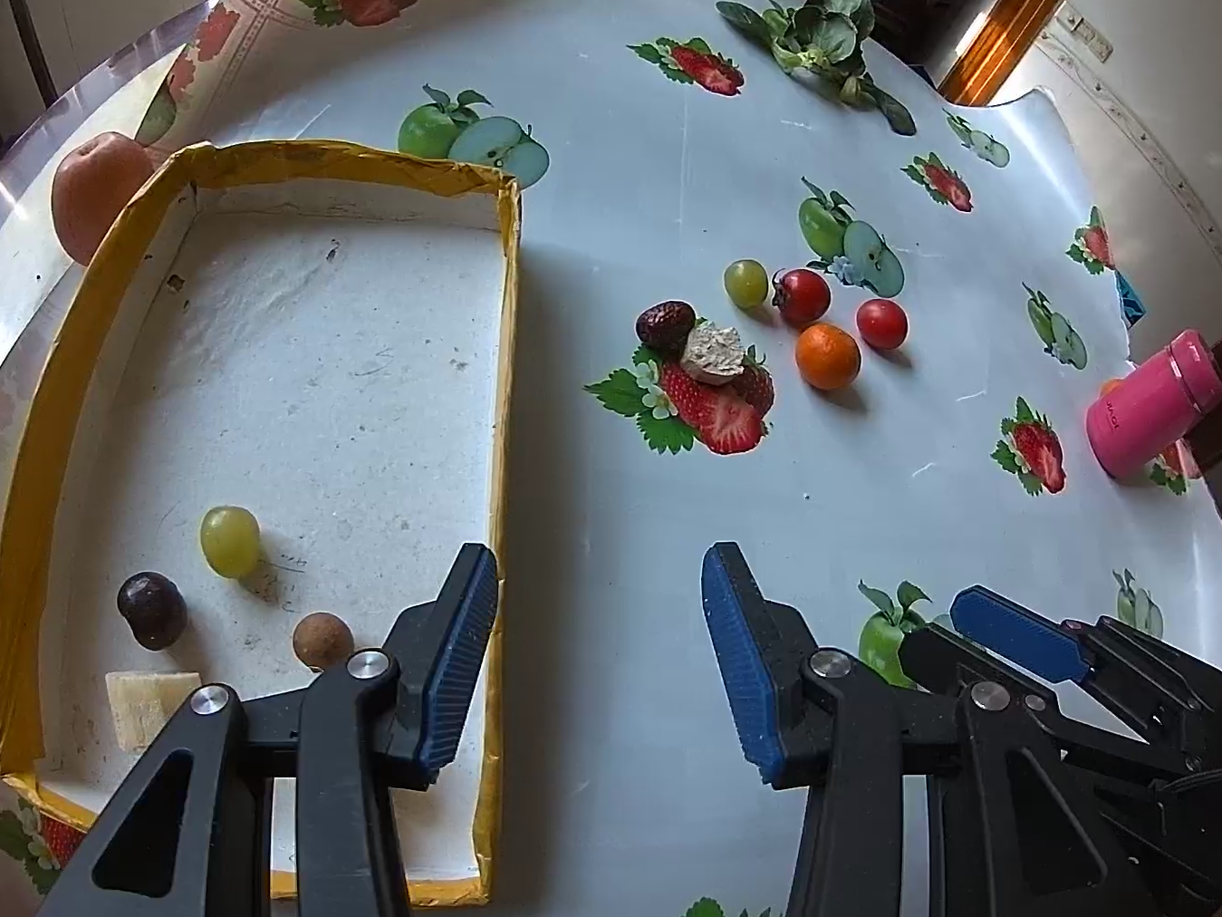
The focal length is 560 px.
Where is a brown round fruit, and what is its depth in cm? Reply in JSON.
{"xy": [323, 641], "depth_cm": 15.2}
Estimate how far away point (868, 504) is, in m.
0.25
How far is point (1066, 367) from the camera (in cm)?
36.2
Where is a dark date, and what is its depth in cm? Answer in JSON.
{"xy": [668, 324], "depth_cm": 25.4}
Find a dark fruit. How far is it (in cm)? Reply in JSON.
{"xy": [151, 610], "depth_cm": 13.8}
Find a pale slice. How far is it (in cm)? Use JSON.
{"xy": [715, 352], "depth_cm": 25.7}
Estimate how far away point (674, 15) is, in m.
0.37
